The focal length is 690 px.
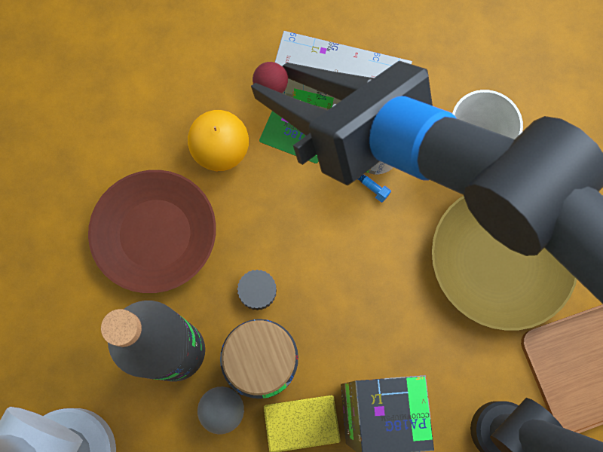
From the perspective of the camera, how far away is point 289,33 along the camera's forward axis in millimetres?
868

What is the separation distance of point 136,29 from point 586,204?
767 mm

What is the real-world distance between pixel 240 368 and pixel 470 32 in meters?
0.582

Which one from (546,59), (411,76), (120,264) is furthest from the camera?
(546,59)

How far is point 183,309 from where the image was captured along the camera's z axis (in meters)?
0.875

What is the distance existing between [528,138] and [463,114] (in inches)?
20.88

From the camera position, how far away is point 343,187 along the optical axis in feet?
3.018

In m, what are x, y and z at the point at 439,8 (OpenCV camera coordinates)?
(0.199, -0.314, 0.989)

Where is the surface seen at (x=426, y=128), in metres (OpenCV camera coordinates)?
(0.076, -0.060, 0.418)

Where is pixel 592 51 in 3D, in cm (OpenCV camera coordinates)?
(41.5, -24.9, 97.8)

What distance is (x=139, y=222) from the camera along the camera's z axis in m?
0.897

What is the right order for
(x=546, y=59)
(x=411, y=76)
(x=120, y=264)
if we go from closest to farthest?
(x=411, y=76)
(x=120, y=264)
(x=546, y=59)

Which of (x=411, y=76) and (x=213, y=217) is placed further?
(x=213, y=217)

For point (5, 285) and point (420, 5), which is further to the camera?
point (420, 5)

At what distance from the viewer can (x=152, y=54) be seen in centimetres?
96.0

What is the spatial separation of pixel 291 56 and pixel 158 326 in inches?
15.51

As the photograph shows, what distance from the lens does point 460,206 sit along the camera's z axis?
885 mm

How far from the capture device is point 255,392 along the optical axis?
74.1 centimetres

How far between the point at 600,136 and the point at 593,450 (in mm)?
495

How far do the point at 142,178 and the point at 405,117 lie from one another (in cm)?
54.1

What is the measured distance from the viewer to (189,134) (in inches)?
34.47

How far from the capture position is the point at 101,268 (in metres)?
0.862
